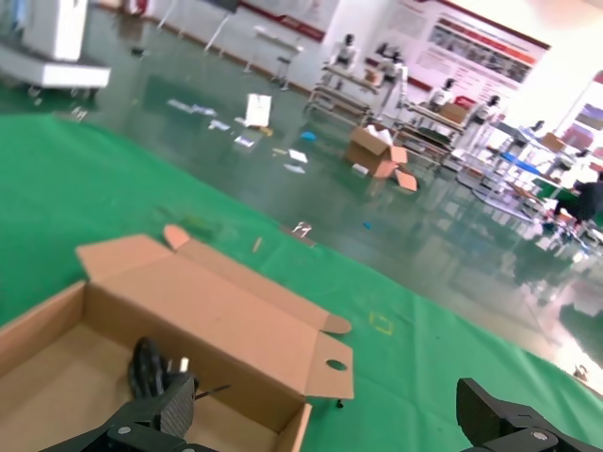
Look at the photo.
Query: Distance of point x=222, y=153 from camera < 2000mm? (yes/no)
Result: no
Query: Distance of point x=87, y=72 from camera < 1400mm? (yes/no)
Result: no
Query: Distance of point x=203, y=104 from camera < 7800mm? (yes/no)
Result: yes
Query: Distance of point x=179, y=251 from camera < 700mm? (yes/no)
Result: yes
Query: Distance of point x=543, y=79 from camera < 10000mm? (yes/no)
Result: yes
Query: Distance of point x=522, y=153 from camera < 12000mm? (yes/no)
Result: yes
